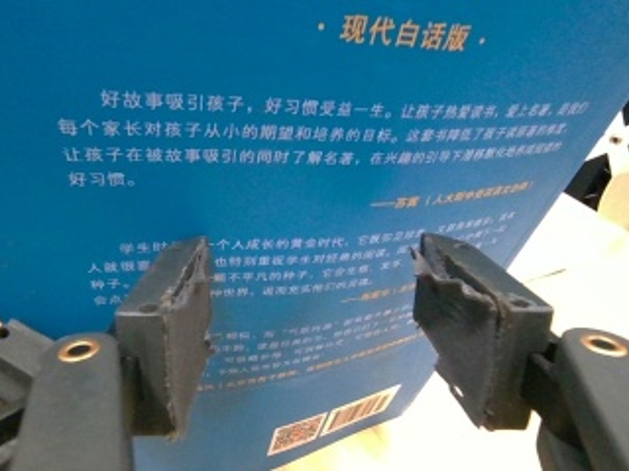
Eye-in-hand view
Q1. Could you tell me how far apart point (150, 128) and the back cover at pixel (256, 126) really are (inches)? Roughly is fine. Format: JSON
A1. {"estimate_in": 1}

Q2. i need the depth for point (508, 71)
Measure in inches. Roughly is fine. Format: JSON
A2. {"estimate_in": 4}

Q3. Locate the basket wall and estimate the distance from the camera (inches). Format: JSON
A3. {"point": null, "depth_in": null}

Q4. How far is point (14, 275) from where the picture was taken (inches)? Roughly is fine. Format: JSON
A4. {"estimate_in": 4}

